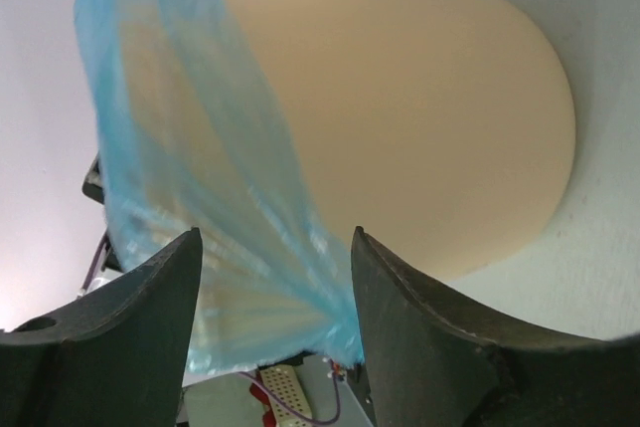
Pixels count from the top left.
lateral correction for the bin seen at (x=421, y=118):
Right
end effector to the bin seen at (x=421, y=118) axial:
0.077 m
